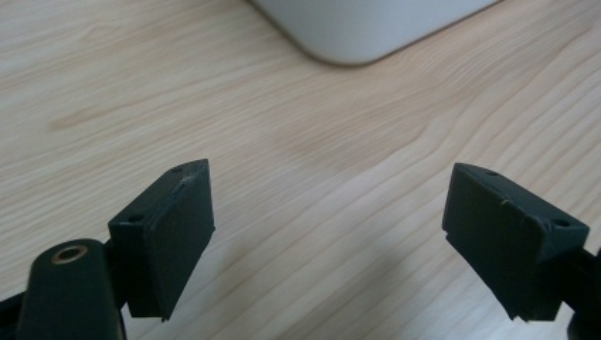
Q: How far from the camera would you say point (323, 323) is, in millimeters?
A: Estimated at 106 millimeters.
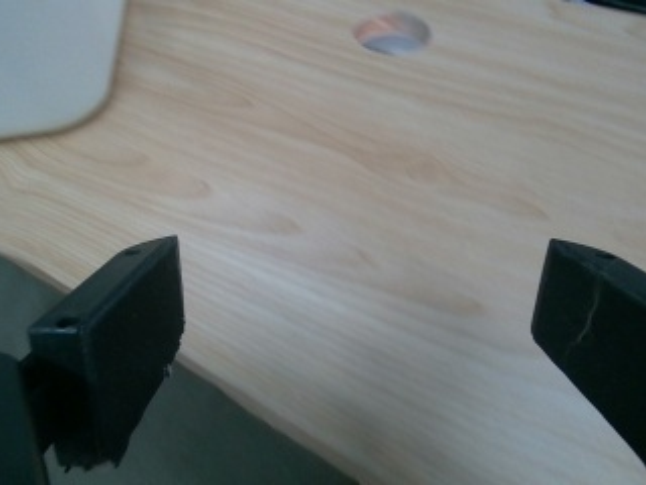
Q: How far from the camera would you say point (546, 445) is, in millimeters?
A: Estimated at 146 millimeters.
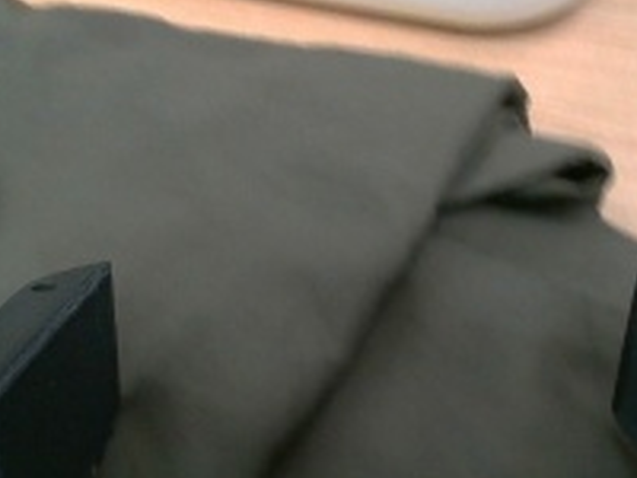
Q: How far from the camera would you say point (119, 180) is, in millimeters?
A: Estimated at 123 millimeters.
